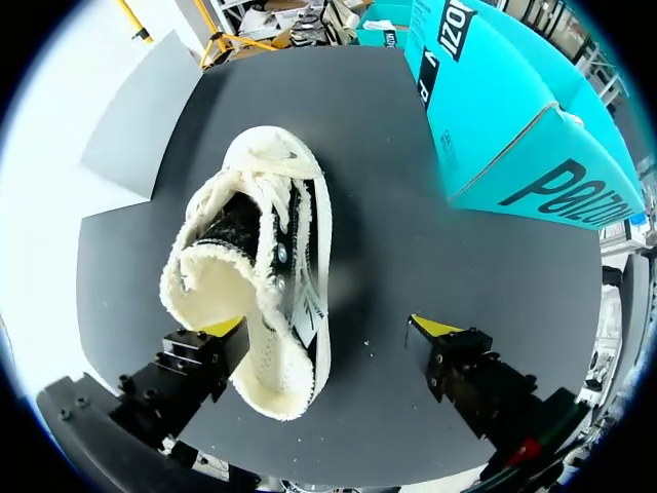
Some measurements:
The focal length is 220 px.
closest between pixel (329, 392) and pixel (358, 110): Pixel (329, 392)
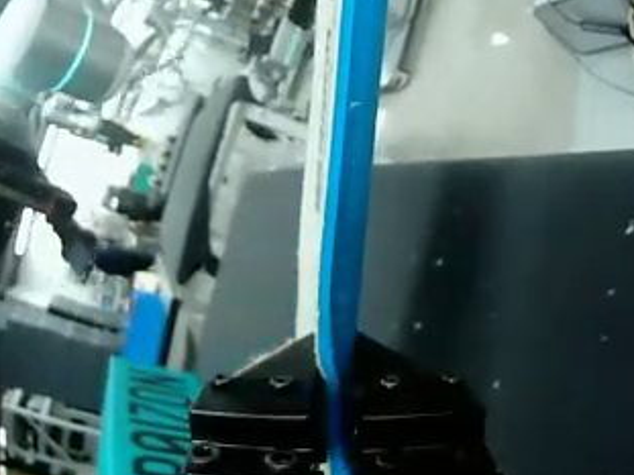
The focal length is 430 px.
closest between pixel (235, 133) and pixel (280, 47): Pixel (235, 133)
